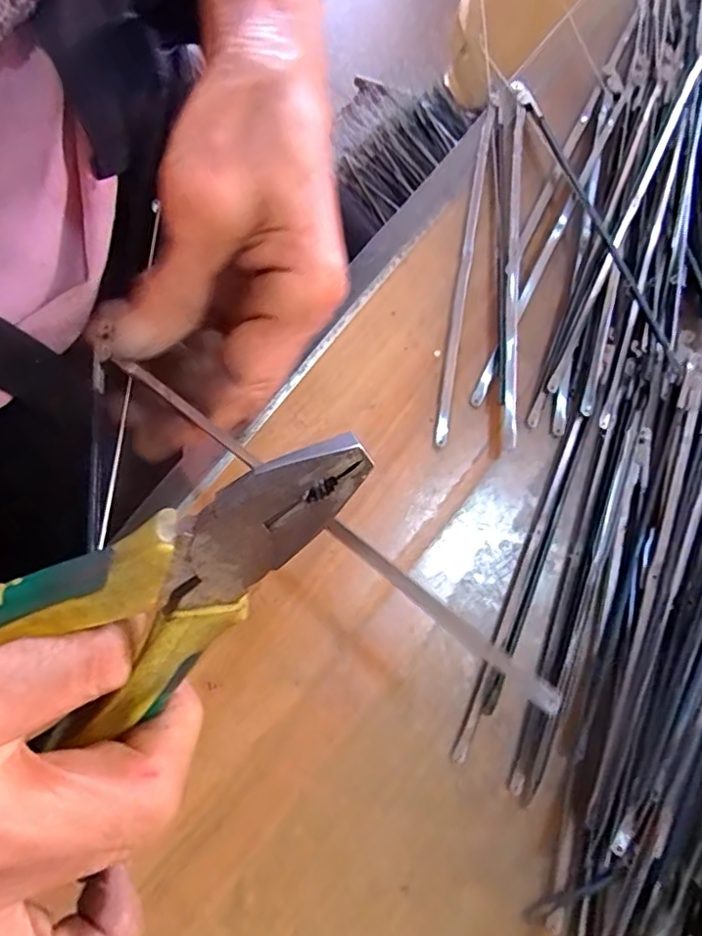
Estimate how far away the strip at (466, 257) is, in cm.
26.8
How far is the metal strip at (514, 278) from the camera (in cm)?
26.5
